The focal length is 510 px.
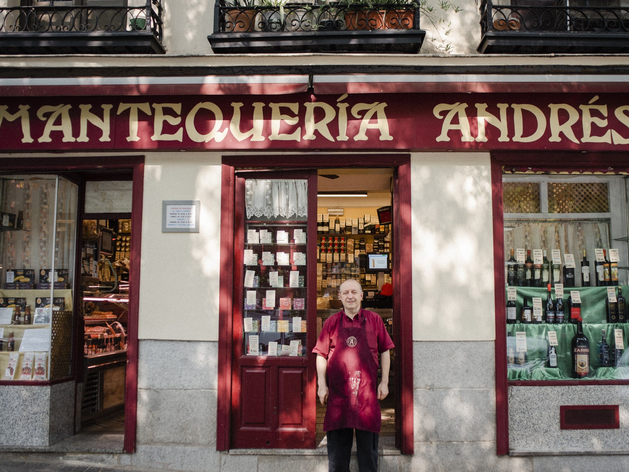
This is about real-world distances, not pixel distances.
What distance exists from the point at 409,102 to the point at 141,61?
288 centimetres

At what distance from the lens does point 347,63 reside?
529 cm

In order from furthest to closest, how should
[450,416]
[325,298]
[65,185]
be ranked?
[325,298]
[65,185]
[450,416]

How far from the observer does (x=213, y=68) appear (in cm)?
544

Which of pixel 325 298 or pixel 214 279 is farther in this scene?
pixel 325 298

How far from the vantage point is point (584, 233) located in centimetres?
557

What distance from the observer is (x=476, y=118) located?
5144mm

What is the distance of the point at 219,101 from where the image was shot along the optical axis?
212 inches

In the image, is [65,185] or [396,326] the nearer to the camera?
[396,326]

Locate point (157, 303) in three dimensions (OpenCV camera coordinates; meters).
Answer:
(-1.61, 0.70, 5.36)

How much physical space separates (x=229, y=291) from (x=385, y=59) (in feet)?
9.58

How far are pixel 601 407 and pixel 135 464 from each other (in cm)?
472

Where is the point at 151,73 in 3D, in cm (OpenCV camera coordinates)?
(-170, -169, 543)

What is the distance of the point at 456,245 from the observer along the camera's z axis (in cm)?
512

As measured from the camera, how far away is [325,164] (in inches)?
212

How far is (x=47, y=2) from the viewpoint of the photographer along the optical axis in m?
6.35

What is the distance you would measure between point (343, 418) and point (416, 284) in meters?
1.50

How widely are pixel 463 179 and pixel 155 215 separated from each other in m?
3.26

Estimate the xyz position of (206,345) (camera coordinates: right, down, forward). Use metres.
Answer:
(-1.10, 1.12, 5.28)

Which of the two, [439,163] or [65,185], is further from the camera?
[65,185]

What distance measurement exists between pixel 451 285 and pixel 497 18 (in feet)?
9.72

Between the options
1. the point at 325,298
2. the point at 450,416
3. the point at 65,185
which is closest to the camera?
the point at 450,416

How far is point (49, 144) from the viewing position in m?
5.55
